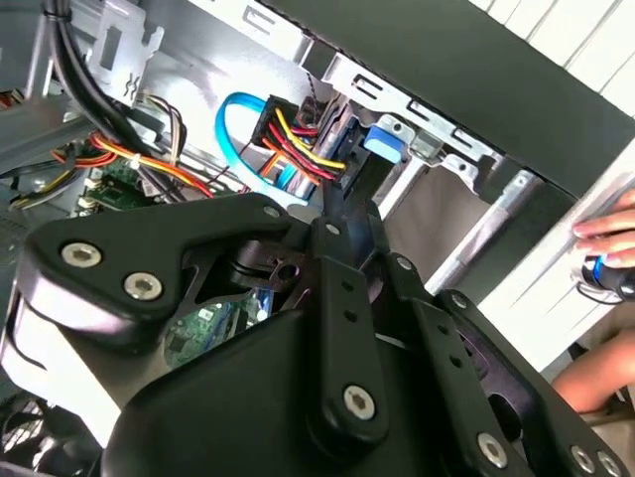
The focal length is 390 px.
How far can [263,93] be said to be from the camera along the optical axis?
31.2 centimetres

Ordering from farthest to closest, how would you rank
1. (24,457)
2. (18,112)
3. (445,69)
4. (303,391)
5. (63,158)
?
1. (24,457)
2. (63,158)
3. (18,112)
4. (445,69)
5. (303,391)

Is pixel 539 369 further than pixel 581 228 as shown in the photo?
Yes

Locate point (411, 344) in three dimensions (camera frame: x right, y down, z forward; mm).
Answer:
(23, 26, 94)

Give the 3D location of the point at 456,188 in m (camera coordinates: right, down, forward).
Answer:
(0.087, -0.030, 0.244)

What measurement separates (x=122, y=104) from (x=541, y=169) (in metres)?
0.27

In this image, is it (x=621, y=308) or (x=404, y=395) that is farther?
(x=621, y=308)

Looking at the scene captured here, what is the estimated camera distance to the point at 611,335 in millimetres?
536

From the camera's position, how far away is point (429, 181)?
1.011 feet

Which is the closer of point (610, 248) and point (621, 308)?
point (610, 248)

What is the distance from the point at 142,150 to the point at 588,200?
0.37 meters

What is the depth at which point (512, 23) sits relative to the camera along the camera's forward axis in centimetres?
28.9

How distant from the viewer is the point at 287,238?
0.12 m

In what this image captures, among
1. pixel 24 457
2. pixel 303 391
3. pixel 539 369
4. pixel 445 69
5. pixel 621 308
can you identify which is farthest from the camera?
pixel 621 308

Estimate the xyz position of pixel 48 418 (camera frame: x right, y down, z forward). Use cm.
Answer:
(-23.0, 15.6, 33.2)

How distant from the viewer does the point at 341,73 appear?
15.0 centimetres

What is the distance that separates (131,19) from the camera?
239 millimetres

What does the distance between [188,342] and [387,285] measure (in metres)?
0.36

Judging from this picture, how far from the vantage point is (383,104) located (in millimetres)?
155

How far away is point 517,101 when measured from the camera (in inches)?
5.85

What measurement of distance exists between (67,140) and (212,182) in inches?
4.51

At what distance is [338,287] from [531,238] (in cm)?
12.4

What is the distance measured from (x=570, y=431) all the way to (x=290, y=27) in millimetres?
147
